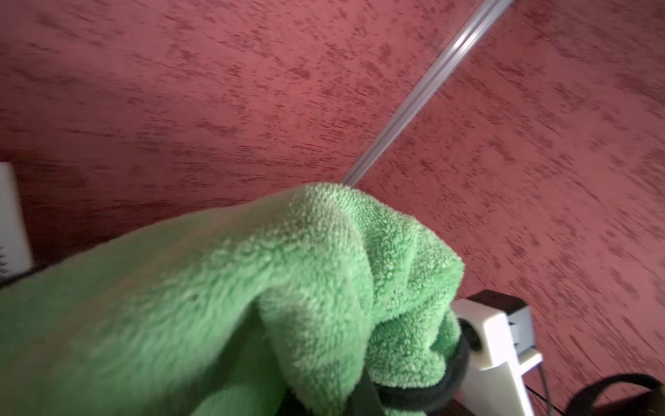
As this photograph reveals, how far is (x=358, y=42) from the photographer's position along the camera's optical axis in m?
0.416

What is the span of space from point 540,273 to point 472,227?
0.153m

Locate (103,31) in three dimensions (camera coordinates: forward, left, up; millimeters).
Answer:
(245, 239, 173)

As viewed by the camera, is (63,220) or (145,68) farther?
(63,220)

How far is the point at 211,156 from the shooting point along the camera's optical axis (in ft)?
1.447

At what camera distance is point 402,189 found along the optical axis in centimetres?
69.2

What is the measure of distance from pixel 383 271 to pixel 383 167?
67.5cm

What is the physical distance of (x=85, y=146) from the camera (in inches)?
12.57

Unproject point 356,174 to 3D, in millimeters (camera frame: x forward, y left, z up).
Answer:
(772, -86, 99)

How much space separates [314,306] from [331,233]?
1.9 centimetres

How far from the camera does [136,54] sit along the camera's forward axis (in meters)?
0.273

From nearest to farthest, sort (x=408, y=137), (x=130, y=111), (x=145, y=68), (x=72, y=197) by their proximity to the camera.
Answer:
(x=145, y=68)
(x=130, y=111)
(x=72, y=197)
(x=408, y=137)

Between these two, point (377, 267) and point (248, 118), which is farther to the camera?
point (248, 118)

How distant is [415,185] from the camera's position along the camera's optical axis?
0.667 metres

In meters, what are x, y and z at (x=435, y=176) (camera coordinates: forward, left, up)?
(0.630, -0.285, 0.075)

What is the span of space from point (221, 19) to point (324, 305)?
0.355 meters

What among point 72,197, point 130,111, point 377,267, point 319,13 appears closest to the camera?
point 377,267

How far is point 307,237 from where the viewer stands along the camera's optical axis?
0.063 meters

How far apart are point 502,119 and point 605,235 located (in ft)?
0.929

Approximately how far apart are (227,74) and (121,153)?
197 mm

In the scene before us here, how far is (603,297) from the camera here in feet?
1.454

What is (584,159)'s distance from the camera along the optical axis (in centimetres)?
45.1

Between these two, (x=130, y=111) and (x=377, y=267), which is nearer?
(x=377, y=267)
